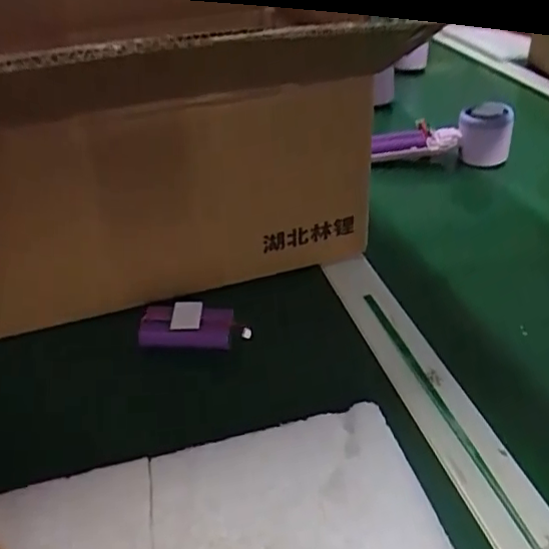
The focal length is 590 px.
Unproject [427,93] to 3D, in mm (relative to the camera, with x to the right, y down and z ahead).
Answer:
(272, -323, 1044)

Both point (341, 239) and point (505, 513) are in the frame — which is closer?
point (505, 513)

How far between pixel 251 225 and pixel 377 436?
202 millimetres

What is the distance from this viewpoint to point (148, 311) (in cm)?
44.5

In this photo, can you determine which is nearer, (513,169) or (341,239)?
(341,239)

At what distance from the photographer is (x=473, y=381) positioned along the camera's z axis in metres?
0.475

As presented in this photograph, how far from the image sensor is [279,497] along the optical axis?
12.45 inches

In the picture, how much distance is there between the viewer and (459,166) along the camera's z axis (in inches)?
28.13

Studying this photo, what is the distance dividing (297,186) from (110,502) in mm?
254

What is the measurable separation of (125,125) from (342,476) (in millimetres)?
259

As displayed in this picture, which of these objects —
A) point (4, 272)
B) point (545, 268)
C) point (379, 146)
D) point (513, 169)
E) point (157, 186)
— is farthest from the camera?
point (513, 169)

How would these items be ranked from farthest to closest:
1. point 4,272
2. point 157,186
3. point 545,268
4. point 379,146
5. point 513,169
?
1. point 513,169
2. point 379,146
3. point 4,272
4. point 545,268
5. point 157,186

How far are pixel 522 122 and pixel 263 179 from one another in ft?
3.014

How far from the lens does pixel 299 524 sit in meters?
0.304

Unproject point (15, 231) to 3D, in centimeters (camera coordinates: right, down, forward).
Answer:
(-20.9, -3.4, 47.3)

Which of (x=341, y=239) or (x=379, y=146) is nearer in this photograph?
(x=341, y=239)

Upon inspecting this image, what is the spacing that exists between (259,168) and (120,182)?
9.8cm

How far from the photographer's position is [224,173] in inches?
15.81

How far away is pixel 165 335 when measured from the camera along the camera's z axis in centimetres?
42.3

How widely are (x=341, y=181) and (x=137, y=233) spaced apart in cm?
17.2

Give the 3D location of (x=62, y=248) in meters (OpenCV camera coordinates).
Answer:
(-0.178, -0.021, 0.492)

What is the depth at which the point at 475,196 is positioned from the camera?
0.716 meters

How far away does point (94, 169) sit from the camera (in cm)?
39.2
